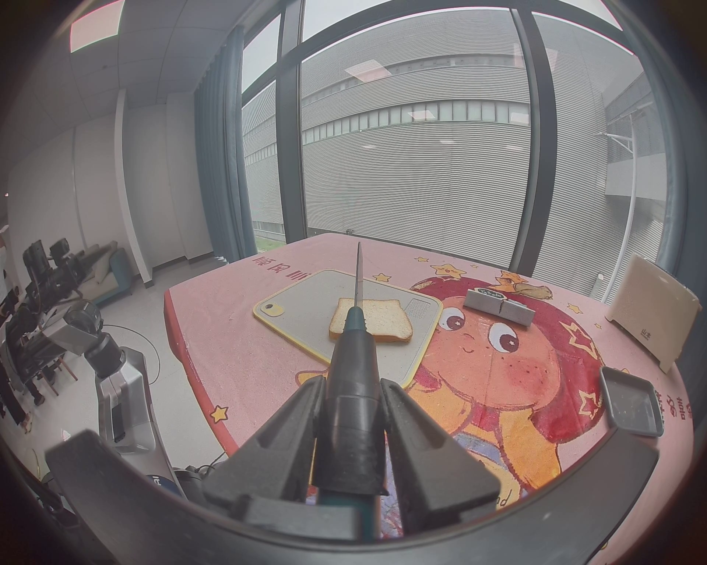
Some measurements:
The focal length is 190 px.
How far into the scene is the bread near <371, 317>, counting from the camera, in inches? Maybe 9.5in.
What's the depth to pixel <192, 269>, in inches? Around 93.3in.
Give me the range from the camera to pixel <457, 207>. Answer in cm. Pixel <457, 207> sits about 78.0cm away.
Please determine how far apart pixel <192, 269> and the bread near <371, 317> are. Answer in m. Best guess: 3.251m.
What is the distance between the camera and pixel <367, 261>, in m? Pixel <367, 261> sits about 0.452m away.
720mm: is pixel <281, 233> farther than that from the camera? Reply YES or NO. YES.
